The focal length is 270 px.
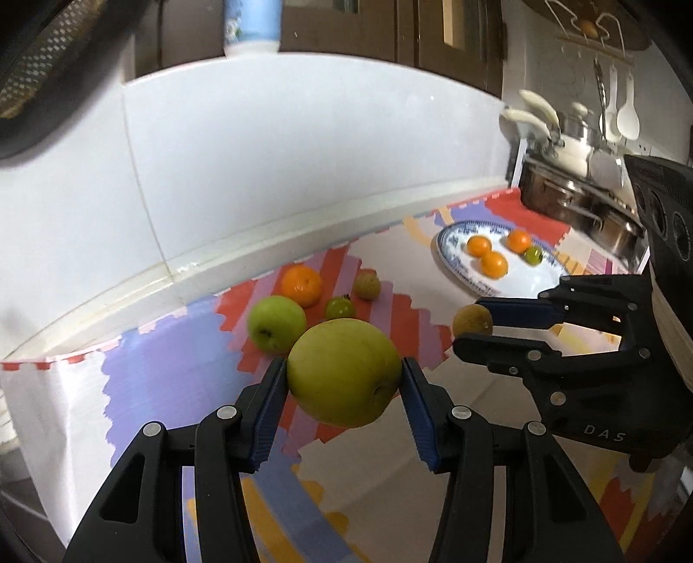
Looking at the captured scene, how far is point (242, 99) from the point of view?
18.3 cm

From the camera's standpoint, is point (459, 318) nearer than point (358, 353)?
No

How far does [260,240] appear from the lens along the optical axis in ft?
0.924

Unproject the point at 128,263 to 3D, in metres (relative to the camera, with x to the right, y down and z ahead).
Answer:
(-0.215, -0.030, 0.201)

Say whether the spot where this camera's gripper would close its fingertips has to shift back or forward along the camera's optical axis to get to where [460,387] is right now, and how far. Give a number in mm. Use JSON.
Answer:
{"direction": "forward", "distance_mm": 62}

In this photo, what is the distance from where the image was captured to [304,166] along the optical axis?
26.4 cm

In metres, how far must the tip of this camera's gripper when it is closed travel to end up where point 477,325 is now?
0.079

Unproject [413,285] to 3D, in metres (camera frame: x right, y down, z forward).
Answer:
(0.078, -0.010, 0.291)

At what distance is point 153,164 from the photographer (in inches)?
6.69

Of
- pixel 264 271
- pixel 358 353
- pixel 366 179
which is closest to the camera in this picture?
pixel 358 353

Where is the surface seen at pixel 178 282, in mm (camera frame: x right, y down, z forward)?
(-168, -12, 234)

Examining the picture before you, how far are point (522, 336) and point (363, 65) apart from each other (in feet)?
1.125

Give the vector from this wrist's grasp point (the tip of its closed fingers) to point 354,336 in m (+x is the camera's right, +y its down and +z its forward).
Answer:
(0.005, -0.018, -0.023)

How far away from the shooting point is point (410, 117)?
29.7 centimetres

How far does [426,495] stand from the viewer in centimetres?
13.0

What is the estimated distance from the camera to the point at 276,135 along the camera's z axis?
225 mm

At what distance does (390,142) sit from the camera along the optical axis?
1.006 feet

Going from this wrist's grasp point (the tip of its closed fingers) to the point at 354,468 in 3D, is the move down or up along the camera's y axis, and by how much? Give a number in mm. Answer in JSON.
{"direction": "down", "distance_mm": 80}

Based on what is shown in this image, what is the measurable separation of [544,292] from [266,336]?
0.665 ft

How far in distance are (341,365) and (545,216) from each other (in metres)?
0.627

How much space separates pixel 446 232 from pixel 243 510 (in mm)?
388

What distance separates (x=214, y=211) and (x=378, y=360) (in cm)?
22.2

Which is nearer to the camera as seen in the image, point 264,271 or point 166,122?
point 166,122

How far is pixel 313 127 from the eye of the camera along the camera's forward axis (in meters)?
0.240

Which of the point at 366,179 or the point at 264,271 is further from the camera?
the point at 366,179

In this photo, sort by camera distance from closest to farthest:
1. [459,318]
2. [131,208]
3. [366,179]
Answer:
[459,318], [131,208], [366,179]

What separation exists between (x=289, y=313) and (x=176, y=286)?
13.4 cm
